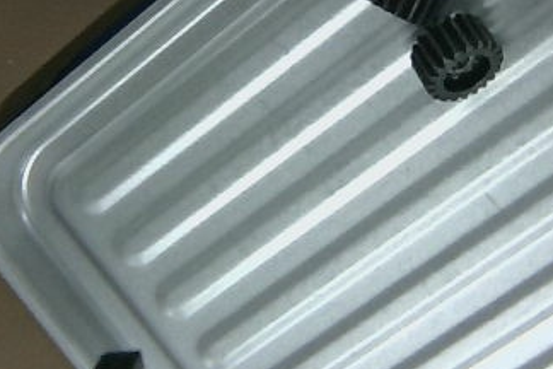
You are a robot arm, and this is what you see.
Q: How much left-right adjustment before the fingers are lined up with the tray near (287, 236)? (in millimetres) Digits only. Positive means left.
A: +22
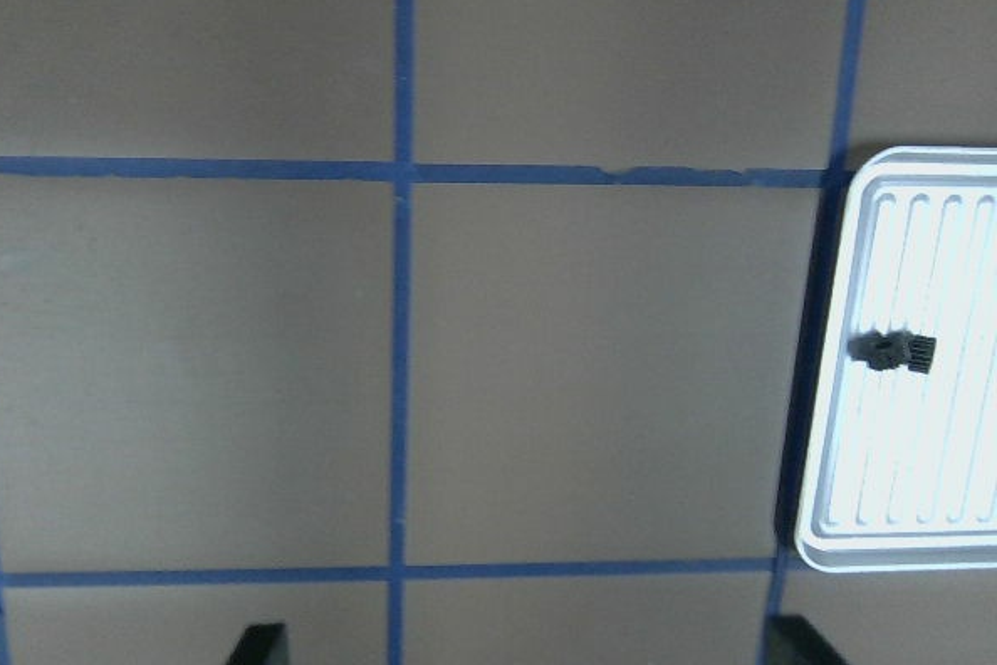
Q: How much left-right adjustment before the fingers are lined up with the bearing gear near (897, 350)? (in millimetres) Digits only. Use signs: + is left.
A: -236
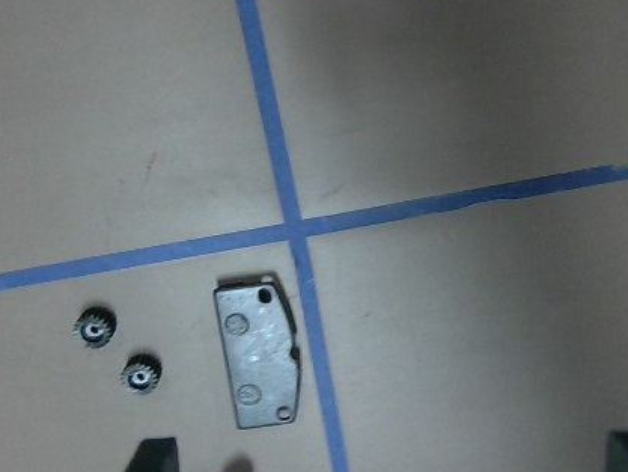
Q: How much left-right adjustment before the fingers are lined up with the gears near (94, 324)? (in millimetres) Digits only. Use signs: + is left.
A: +151
